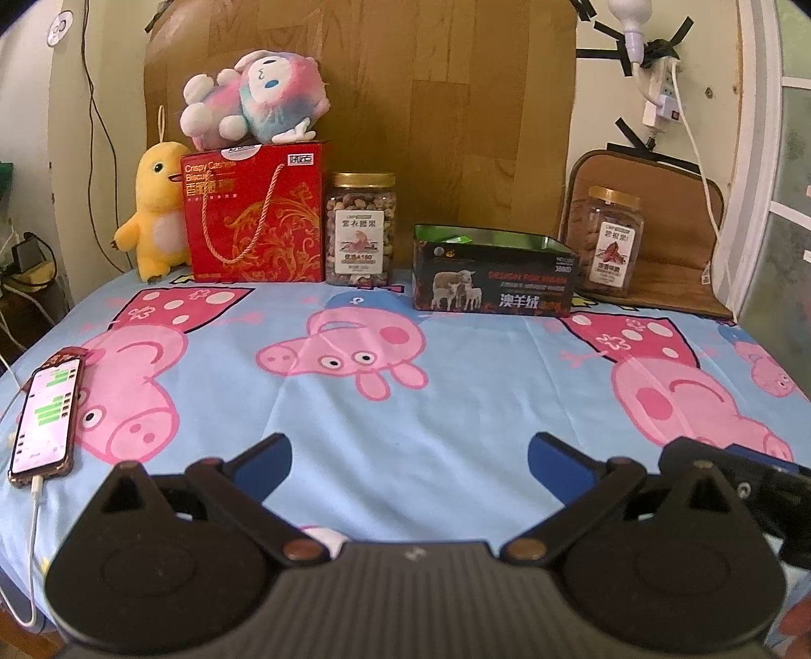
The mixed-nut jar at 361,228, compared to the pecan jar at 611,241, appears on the left side in the image.
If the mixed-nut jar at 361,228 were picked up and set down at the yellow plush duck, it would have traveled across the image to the left.
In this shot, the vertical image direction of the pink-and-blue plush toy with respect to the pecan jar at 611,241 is up.
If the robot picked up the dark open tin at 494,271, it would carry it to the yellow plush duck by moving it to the left in the frame.
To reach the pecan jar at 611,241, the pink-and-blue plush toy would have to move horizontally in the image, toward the right.
